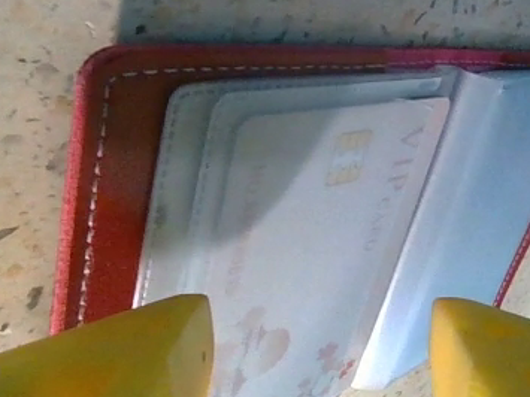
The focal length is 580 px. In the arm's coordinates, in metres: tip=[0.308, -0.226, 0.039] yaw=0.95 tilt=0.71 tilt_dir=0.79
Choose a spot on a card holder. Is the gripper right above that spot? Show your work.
Card holder: pixel (118, 175)
Spot straight below the gripper: (252, 259)
Error right in the picture ≈ -0.019 m
Error up in the picture ≈ 0.028 m
Picture right, in the arm's axes = (cos(yaw), sin(yaw)) = (cos(0.95), sin(0.95)) = (0.582, 0.813)
Picture up, in the arm's axes = (-sin(yaw), cos(yaw)) = (-0.813, 0.582)
Move = error right × picture right + error up × picture up = -0.019 × (0.582, 0.813) + 0.028 × (-0.813, 0.582) = (-0.034, 0.001) m
New position = tip + move = (0.308, -0.226) + (-0.034, 0.001) = (0.274, -0.225) m
Distance to move = √((-0.034)² + 0.001²) = 0.034 m
Lined up (within 0.02 m)? 0.034 ≥ 0.02, so no
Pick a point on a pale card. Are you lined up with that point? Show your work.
Pale card: pixel (312, 205)
Spot straight below the gripper: (252, 259)
Error right in the picture ≈ 0.013 m
Error up in the picture ≈ 0.006 m
Picture right, in the arm's axes = (cos(yaw), sin(yaw)) = (cos(0.95), sin(0.95)) = (0.582, 0.813)
Picture up, in the arm's axes = (-sin(yaw), cos(yaw)) = (-0.813, 0.582)
Move = error right × picture right + error up × picture up = 0.013 × (0.582, 0.813) + 0.006 × (-0.813, 0.582) = (0.003, 0.014) m
New position = tip + move = (0.308, -0.226) + (0.003, 0.014) = (0.311, -0.212) m
Distance to move = √(0.003² + 0.014²) = 0.014 m
Lined up (within 0.02 m)? 0.014 < 0.02, so yes
